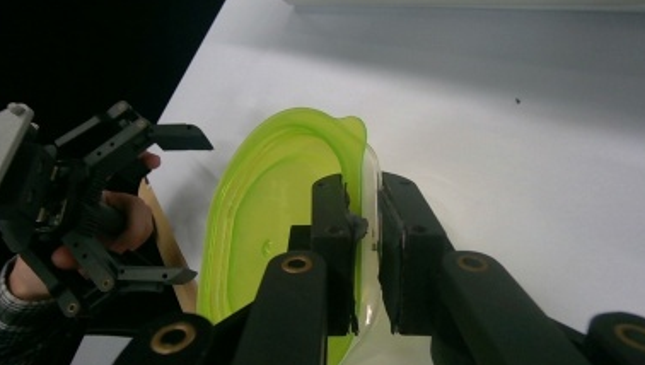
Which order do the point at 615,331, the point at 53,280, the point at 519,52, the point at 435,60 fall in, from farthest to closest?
the point at 53,280, the point at 435,60, the point at 519,52, the point at 615,331

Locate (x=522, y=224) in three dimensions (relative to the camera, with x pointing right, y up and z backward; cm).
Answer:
(7.7, -1.6, -14.1)

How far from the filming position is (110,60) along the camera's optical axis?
0.681 m

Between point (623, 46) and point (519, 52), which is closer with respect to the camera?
point (623, 46)

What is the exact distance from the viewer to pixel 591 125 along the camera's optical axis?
0.136m

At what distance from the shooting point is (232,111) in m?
0.348

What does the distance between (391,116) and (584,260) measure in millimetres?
117

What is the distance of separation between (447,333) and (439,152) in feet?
0.396

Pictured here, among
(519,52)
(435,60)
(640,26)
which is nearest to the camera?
(640,26)

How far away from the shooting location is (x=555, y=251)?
0.427 ft

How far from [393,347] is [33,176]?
0.741ft

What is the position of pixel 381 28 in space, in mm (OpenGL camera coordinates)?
(38, 101, -241)

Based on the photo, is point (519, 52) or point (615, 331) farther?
point (519, 52)

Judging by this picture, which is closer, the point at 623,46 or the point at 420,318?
the point at 420,318

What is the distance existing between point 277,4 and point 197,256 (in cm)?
25.0

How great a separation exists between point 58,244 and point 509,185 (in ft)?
0.843

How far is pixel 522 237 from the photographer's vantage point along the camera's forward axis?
0.457ft

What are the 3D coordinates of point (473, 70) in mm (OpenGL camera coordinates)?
(74, 55, -181)

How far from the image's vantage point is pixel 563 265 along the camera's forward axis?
0.127 meters

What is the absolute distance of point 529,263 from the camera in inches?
5.30

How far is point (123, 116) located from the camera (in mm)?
264

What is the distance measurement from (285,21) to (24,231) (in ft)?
0.843

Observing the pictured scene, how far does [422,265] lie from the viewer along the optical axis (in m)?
0.079
